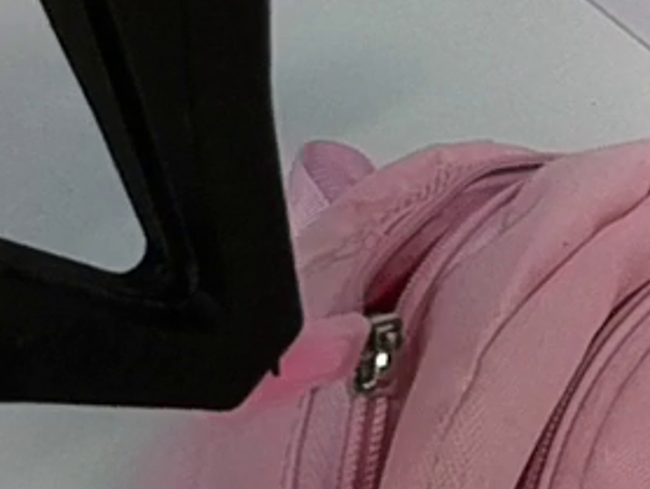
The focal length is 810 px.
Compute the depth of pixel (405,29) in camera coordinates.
About 37.0 centimeters
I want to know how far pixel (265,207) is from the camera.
About 8.2 centimeters
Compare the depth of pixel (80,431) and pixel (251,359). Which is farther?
Pixel (80,431)
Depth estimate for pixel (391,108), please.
About 32.1 centimeters
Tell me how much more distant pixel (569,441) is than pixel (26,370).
About 5.0 centimeters
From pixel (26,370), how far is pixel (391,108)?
About 26.8 centimeters
